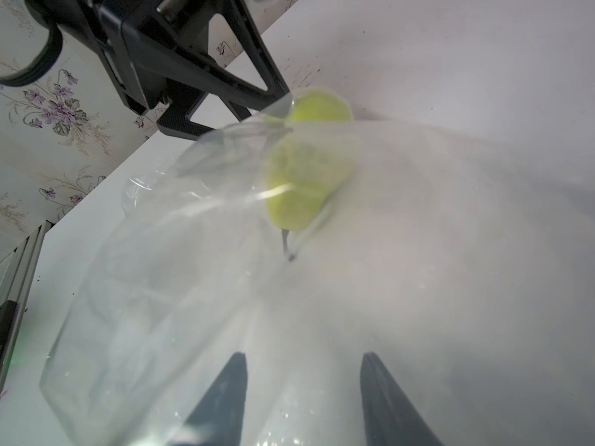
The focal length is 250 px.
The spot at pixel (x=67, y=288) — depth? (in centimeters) 31.6 centimetres
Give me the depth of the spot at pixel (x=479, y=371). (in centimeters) 10.6 centimetres
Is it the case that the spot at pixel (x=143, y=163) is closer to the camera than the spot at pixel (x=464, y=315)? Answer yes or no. no
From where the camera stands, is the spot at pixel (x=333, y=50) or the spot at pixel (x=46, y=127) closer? the spot at pixel (x=333, y=50)
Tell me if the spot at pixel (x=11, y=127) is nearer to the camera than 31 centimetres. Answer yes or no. no
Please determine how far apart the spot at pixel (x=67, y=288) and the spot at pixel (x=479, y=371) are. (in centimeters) 41.8 centimetres
